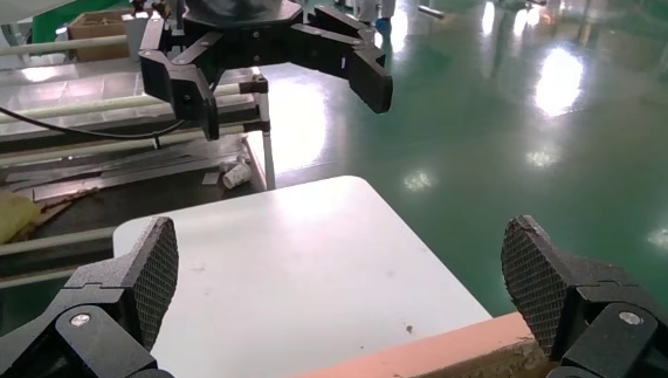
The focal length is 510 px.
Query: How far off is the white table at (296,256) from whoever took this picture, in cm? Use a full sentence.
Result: Seen from the camera, the white table at (296,256) lies at a depth of 102.9 centimetres.
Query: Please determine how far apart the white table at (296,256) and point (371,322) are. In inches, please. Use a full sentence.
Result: The estimated distance from point (371,322) to the white table at (296,256) is 8.9 inches.
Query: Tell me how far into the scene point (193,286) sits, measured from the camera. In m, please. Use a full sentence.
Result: Point (193,286) appears at a camera distance of 0.948 metres.
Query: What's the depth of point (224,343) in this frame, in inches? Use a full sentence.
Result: Point (224,343) has a depth from the camera of 32.6 inches.
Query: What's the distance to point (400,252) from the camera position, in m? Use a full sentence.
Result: Seen from the camera, point (400,252) lies at a depth of 1.039 metres.
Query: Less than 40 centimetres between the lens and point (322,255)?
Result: no
